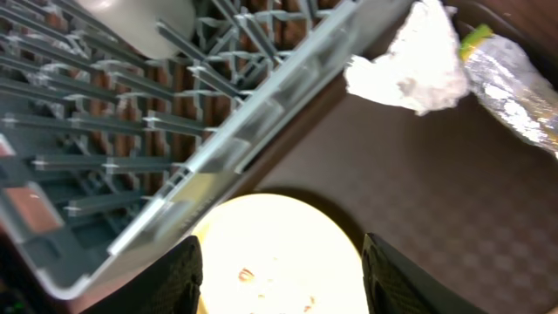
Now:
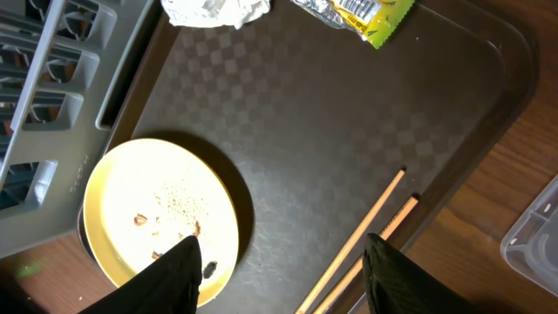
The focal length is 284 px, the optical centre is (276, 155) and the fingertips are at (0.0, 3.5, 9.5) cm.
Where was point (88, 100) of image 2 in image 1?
[249, 147]
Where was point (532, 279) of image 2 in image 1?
out of view
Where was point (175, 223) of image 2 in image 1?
[289, 291]
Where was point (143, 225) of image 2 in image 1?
[247, 282]
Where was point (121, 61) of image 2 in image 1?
[289, 115]
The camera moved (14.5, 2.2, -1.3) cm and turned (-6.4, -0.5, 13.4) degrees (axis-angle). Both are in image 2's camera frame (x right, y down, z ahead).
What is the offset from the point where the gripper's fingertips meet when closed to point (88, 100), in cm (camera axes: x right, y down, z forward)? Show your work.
Same point in image 1: (249, 147)
Lens distortion: small
Corrected for the turn = (249, 147) rotated by (6.4, 0.5, -13.4) degrees = (246, 122)
Shift in x = 246 - 88 = 158 px
Pixels from centre = 246 - 276 = -30 px
Depth = (focal length * move right - pixels from centre * move ahead) / shift = (284 * 14.5 - (-30) * (-1.3)) / 158 = (4118 - 39) / 158 = 4079 / 158 = 25.8 cm
Right of the camera ~ -17.3 cm
Down from the camera ~ -5.1 cm
From the fingertips = (right, down, depth) - fingertips = (-17.3, -5.1, 25.8) - (0.0, 3.5, 9.5) = (-17.3, -8.6, 16.3) cm
Between the fingers? no
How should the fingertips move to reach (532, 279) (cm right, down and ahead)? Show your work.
Same point in image 1: out of view, so can't triangulate
Estimated depth ~ 22.7 cm
Right of the camera ~ 20.7 cm
Down from the camera ~ 10.0 cm
From the fingertips = (right, down, depth) - fingertips = (20.7, 10.0, 22.7) - (0.0, 3.5, 9.5) = (20.7, 6.5, 13.2) cm
Between the fingers? no
